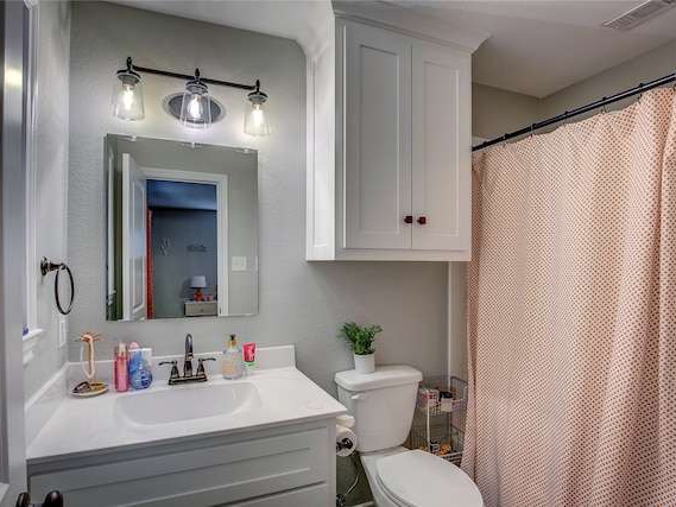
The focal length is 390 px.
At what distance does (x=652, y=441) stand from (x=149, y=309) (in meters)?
1.85

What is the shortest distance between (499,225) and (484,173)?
0.26 meters

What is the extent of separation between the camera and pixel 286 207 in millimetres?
1781

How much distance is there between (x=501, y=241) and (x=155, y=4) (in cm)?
180

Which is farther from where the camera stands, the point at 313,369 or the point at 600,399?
the point at 313,369

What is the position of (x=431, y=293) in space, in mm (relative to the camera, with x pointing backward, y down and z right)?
(-2108, 219, 507)

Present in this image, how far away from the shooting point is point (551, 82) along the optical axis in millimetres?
2265

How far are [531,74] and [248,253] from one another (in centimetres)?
183

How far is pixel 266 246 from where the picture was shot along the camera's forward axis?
174 centimetres

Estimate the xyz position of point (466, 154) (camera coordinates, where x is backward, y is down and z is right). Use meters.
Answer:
(-1.75, -0.44, 0.58)

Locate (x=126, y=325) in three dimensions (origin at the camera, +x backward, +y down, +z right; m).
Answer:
(-1.52, 0.29, -0.85)

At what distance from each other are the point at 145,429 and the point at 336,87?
136 centimetres

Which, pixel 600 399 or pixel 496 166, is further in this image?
pixel 496 166

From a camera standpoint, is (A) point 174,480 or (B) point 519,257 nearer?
(A) point 174,480

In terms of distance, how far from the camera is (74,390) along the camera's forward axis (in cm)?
136

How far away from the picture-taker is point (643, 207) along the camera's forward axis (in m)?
1.26

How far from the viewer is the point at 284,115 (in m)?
1.78

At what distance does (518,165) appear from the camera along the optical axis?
1.74 meters

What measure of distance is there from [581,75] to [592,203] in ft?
3.79

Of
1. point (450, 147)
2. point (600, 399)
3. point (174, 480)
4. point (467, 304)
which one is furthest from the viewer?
point (467, 304)

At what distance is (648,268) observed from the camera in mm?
1246

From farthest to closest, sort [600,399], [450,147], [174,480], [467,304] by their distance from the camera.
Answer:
1. [467,304]
2. [450,147]
3. [600,399]
4. [174,480]

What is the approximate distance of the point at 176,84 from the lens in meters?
1.60
